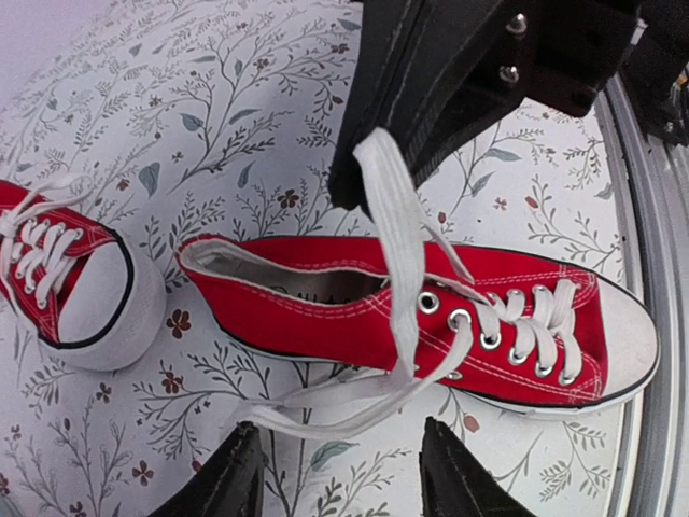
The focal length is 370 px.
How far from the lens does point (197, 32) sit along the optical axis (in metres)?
0.345

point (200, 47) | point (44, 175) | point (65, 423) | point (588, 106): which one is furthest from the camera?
point (200, 47)

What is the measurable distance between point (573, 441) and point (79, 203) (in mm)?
384

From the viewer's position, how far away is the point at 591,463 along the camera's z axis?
15.5cm

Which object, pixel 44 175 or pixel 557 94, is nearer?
pixel 557 94

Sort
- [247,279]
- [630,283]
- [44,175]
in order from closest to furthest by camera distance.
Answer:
[247,279] < [630,283] < [44,175]

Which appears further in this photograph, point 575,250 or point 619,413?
point 575,250

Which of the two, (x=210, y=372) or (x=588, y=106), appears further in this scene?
(x=210, y=372)

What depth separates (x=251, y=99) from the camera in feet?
0.929

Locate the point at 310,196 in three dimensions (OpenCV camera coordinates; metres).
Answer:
(-0.020, -0.037, 0.237)

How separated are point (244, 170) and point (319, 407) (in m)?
0.165

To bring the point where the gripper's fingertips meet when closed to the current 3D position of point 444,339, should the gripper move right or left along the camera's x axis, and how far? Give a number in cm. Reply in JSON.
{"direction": "right", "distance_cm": 3.9}

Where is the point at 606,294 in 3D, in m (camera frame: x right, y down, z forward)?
(0.140, 0.022, 0.159)

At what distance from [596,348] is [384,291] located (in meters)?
0.110

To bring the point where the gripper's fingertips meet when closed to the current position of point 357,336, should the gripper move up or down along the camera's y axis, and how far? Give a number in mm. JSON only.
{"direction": "up", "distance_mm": 20}

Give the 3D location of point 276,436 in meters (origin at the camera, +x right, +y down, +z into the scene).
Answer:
(-0.034, 0.095, 0.173)

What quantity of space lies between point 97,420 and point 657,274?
404 millimetres

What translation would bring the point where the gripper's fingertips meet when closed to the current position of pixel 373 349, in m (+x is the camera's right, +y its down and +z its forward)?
(0.012, -0.014, 0.048)

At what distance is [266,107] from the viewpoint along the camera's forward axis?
0.278 metres

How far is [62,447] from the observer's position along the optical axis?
0.164 meters

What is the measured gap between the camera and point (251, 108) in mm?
278

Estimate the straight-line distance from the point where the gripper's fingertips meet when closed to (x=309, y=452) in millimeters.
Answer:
93

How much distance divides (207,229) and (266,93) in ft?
0.443

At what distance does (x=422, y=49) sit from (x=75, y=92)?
0.430 m

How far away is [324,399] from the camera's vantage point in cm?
18.2

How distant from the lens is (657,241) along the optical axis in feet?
0.720

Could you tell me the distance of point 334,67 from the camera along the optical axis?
0.300 meters
